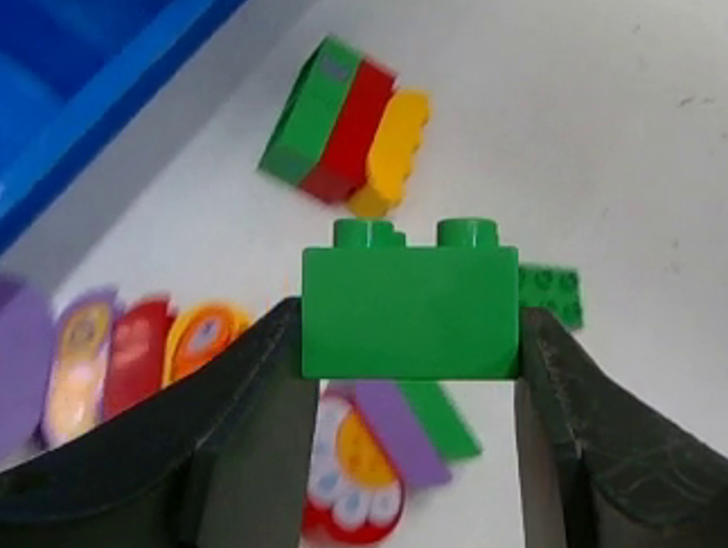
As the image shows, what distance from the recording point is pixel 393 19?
46.6 centimetres

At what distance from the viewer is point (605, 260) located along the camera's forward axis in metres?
0.48

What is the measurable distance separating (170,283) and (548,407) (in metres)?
0.29

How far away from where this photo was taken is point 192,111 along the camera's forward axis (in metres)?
0.40

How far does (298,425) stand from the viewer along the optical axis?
0.13 metres

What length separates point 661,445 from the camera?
8.5 centimetres

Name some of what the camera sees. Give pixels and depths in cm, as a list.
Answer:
- green lego (413, 312): 12.9 cm

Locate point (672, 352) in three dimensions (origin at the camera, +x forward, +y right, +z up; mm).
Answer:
(485, 173, -44)

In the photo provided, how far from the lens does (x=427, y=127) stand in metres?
0.46

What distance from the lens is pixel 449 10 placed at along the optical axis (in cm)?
48.4

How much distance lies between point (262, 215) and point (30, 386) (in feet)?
0.42

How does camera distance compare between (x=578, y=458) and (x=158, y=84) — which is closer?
(x=578, y=458)

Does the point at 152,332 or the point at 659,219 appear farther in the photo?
the point at 659,219

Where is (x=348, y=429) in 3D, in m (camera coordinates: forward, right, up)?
(0.357, -0.005, -0.061)

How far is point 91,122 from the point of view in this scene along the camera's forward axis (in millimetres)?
291

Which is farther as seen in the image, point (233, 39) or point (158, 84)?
point (233, 39)

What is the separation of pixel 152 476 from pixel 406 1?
0.43m

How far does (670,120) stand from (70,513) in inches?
20.93
